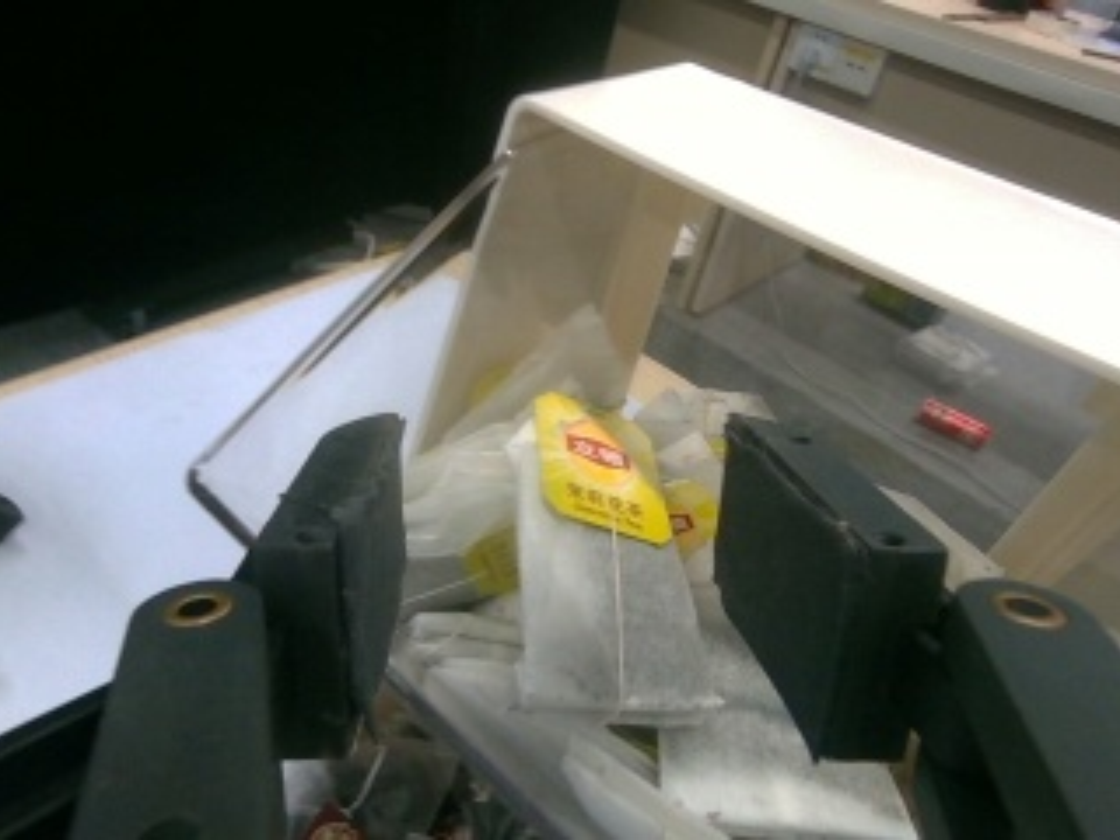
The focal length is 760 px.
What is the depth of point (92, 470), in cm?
38.7
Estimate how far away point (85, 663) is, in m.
0.31
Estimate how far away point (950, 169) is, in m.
0.16
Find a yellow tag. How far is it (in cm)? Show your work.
Location: (600, 491)
Opposite edges: (536, 441), (664, 505)
Size in pixels = √((664 − 536)² + (505 − 441)²) = 143 px
Physical size ≈ 2.8 cm
Distance = focal length × physical size / size in pixels = 760 × 2.8 / 143 = 14.9 cm
